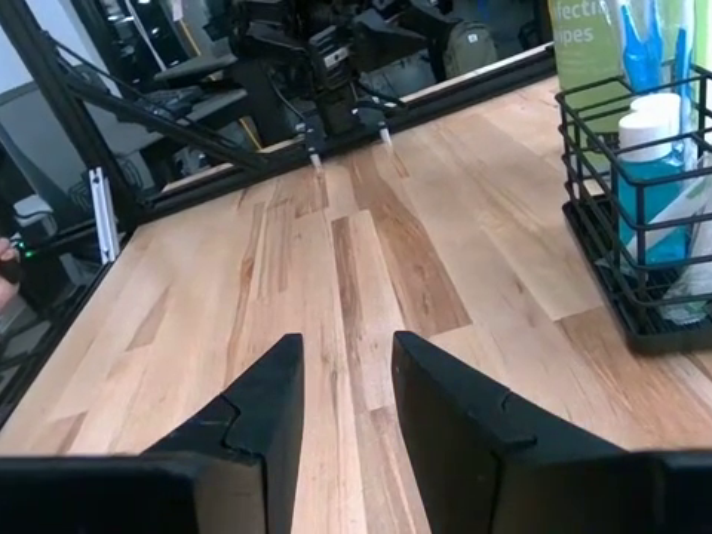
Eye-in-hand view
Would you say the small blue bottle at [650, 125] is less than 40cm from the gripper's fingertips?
yes
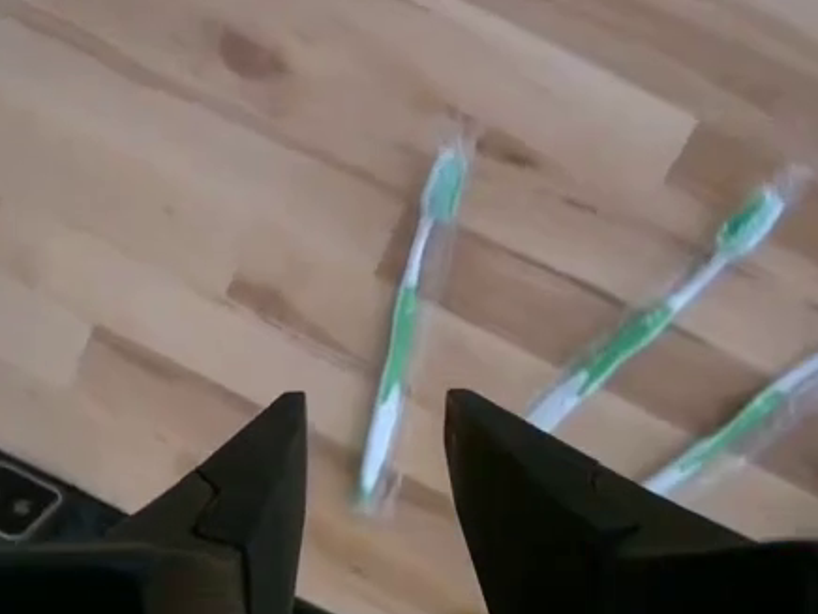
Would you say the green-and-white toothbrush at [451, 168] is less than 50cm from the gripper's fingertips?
yes
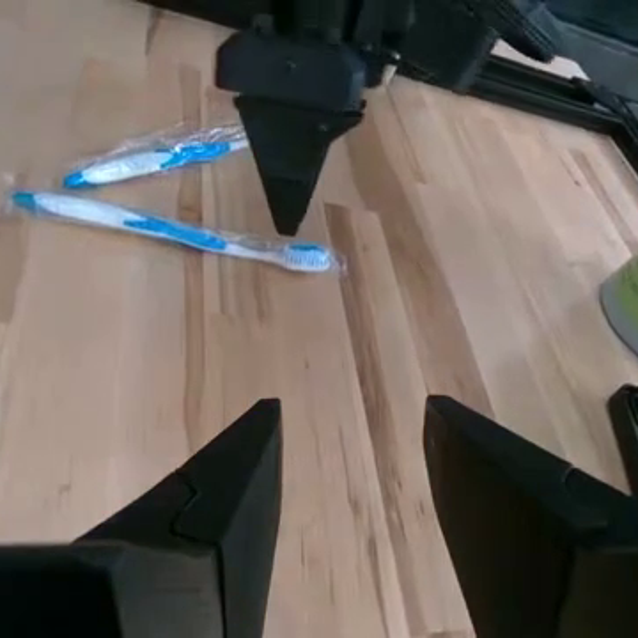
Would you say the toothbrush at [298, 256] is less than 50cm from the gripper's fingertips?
yes
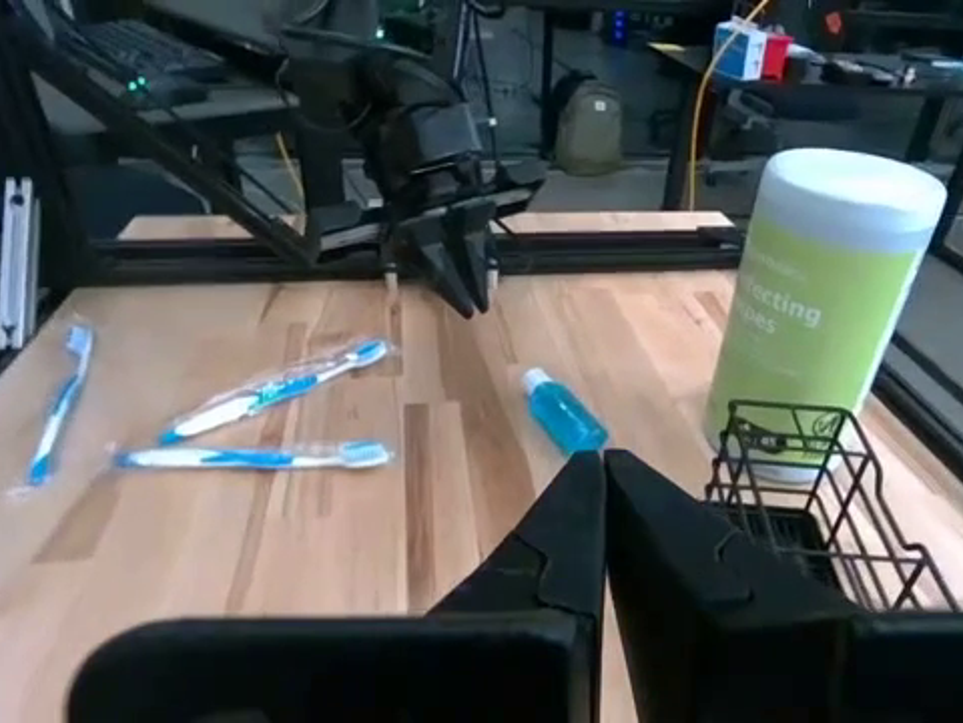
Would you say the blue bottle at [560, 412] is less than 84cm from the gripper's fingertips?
yes
